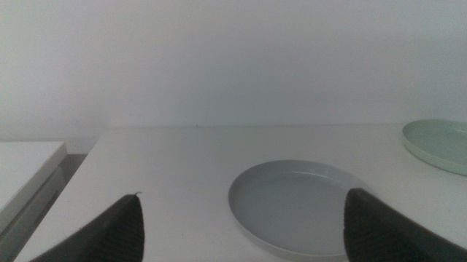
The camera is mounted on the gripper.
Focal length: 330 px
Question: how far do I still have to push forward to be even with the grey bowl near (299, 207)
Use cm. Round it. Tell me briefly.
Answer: 24 cm or so.

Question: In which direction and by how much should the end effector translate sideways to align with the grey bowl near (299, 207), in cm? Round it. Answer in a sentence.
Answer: It's 8 cm to the right.

